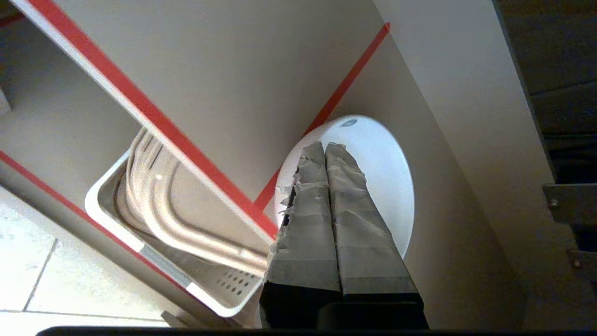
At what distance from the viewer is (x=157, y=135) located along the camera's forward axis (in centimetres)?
18.6

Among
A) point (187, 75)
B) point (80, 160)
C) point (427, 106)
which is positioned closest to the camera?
point (187, 75)

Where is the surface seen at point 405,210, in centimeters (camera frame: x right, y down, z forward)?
(7.9, 2.8, 22.3)

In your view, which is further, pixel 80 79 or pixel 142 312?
pixel 142 312

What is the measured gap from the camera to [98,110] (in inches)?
20.19

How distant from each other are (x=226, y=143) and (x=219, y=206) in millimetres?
109

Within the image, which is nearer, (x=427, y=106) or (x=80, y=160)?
(x=427, y=106)

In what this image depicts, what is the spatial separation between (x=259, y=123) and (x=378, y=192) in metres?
0.10

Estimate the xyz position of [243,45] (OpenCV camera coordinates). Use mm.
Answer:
(-40, -92, 219)

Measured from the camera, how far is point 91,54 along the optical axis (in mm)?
161

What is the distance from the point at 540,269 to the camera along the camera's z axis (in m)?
0.50

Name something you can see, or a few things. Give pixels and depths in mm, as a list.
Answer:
- dish (378,177): 234 mm

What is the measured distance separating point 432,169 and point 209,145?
11.43 inches

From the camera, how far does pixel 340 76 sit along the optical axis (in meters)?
0.28

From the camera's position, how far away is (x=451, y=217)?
15.92 inches

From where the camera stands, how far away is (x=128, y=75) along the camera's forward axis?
0.559 feet

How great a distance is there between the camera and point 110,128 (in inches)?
20.54

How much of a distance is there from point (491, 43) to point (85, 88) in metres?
0.59
